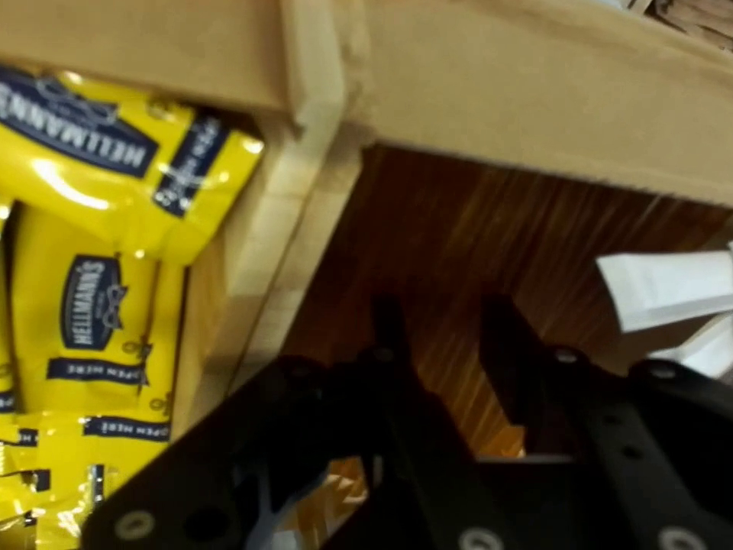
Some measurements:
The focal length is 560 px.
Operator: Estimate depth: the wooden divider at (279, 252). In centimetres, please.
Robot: 9.9 centimetres
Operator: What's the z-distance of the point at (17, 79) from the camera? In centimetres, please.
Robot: 7.5 centimetres
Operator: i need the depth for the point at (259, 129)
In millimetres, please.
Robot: 88 millimetres
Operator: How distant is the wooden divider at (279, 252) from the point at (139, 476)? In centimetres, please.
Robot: 4.3 centimetres
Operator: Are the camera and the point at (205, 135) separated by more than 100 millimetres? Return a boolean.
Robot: false
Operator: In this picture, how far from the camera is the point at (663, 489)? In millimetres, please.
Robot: 80 millimetres
